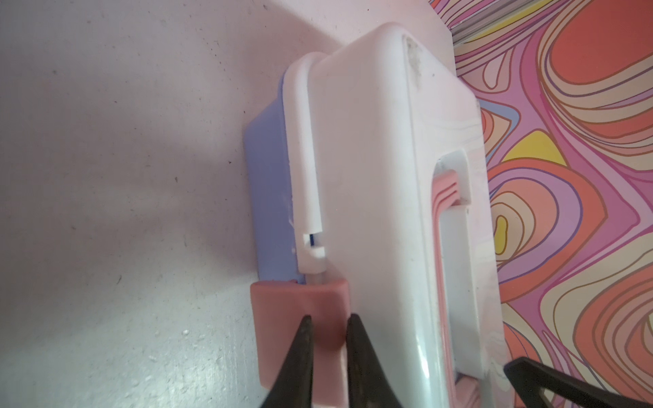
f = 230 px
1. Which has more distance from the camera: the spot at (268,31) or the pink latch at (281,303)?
the spot at (268,31)
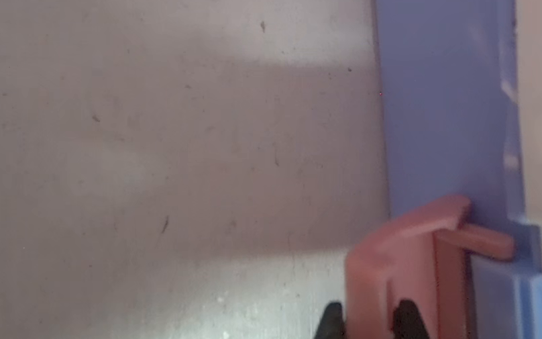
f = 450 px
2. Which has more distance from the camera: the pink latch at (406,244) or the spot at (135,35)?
the spot at (135,35)
